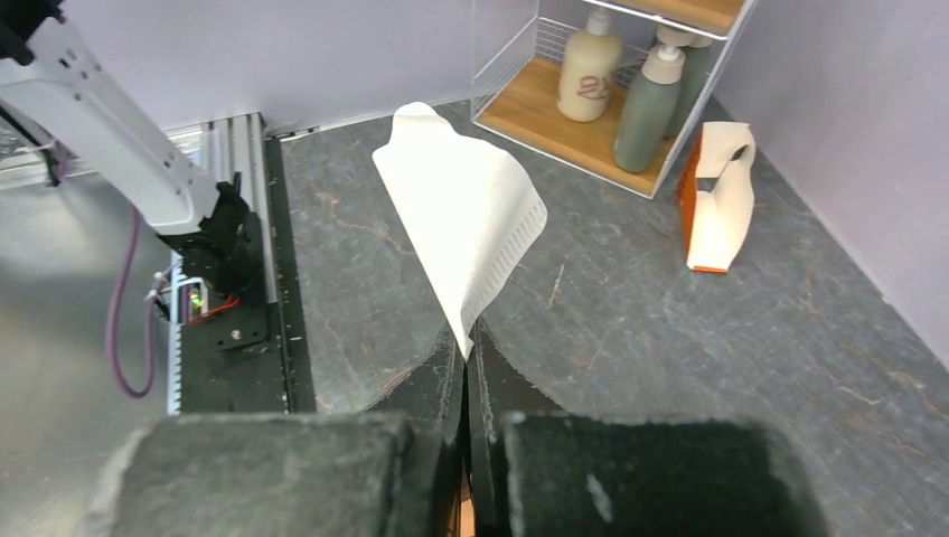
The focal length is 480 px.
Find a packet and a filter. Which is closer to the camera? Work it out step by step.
Packet: pixel (715, 196), depth ≈ 59.5 cm
Filter: pixel (466, 225), depth ≈ 11.7 cm
Depths: 11.7 < 59.5
Answer: filter
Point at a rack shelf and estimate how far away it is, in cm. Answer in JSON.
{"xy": [537, 107], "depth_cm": 76.9}
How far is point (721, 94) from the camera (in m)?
0.796
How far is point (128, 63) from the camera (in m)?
0.659
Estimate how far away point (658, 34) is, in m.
0.557
